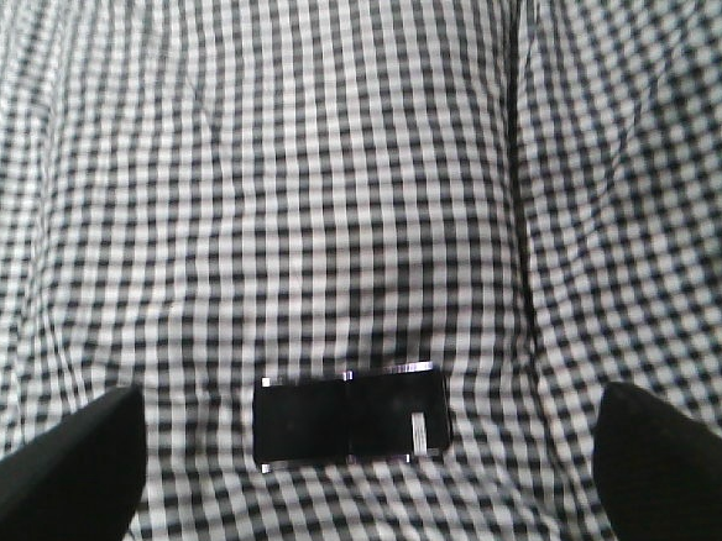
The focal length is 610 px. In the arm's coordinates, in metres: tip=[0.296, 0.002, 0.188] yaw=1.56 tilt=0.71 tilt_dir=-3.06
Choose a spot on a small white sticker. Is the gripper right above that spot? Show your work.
Small white sticker: pixel (418, 420)
Going straight down, the gripper lands at: (403, 480)
Gap right in the picture ≈ 0.012 m
Gap up in the picture ≈ 0.048 m
Picture right, in the arm's axes = (cos(yaw), sin(yaw)) = (cos(1.56), sin(1.56)) = (0.011, 1.000)
Picture up, in the arm's axes = (-sin(yaw), cos(yaw)) = (-1.000, 0.011)
Move = gap right × picture right + gap up × picture up = 0.012 × (0.011, 1.000) + 0.048 × (-1.000, 0.011) = (-0.048, 0.013) m
Target = tip + move = (0.296, 0.002) + (-0.048, 0.013) = (0.248, 0.015) m
Distance to move = √((-0.048)² + 0.013²) = 0.050 m
Lined up (within 0.02 m)? 0.050 ≥ 0.02, so no
